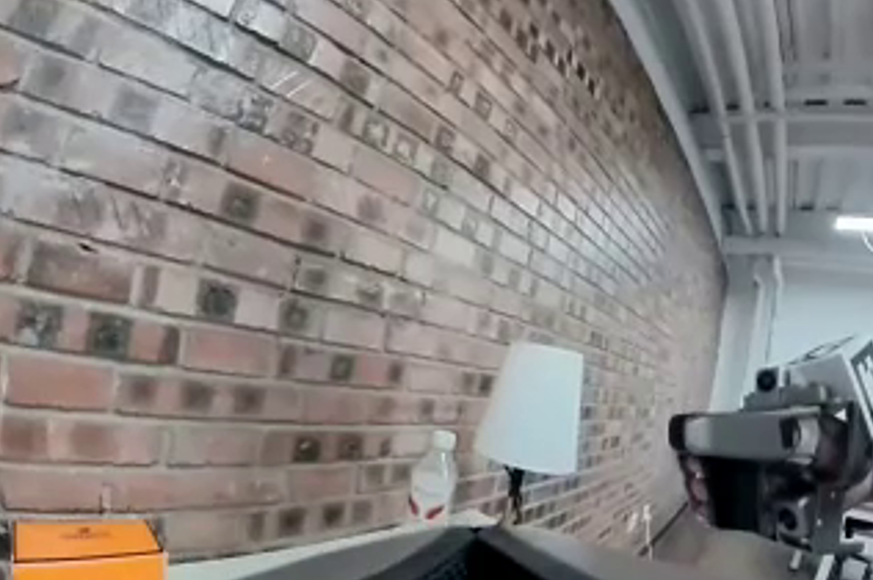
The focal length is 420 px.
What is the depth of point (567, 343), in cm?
125.9
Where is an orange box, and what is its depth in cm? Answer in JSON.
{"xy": [109, 553], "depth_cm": 32.8}
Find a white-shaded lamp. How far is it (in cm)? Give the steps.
Position in the image: (540, 388)
Endpoints: (480, 428), (576, 436)
Span in the image = √((576 - 480)² + (436 - 428)²) = 96 px
True span ≈ 14.8 cm
Depth = focal length · true span / span in the image = 420 · 14.8 / 96 = 64.8 cm
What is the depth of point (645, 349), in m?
1.96
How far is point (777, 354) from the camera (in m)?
3.74
